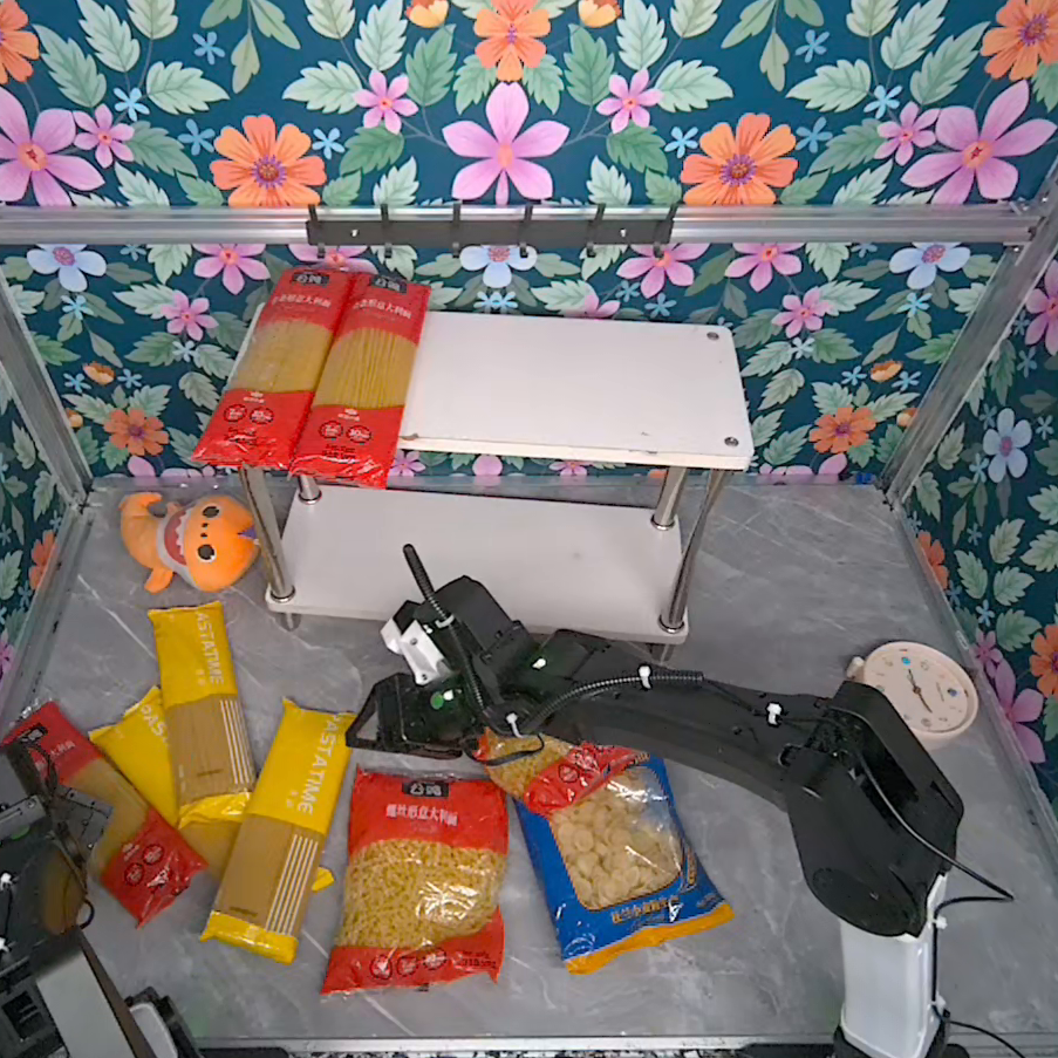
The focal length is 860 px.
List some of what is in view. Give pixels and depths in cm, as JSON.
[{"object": "orange plush toy", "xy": [211, 541], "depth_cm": 105.2}, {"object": "black hook rail", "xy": [383, 231], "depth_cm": 93.9}]
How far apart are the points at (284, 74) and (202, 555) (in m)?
0.534
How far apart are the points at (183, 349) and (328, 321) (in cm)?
31.6
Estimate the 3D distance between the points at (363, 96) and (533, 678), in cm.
60.7
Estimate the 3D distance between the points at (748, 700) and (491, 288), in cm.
64.6
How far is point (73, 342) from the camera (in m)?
1.080
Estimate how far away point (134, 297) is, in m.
1.034
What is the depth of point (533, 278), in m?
1.023
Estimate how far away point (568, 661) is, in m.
0.665
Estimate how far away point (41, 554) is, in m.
1.202
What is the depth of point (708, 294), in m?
1.039
